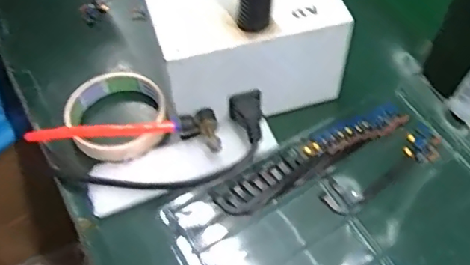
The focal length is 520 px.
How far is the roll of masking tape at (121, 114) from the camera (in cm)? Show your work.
Opposite edges: (62, 113), (167, 113)
Physical span ≈ 9.6 cm
Apparent span = 167 − 62 = 105 px
Distance = focal length × physical span / apparent span = 520 × 9.6 / 105 = 47.5 cm
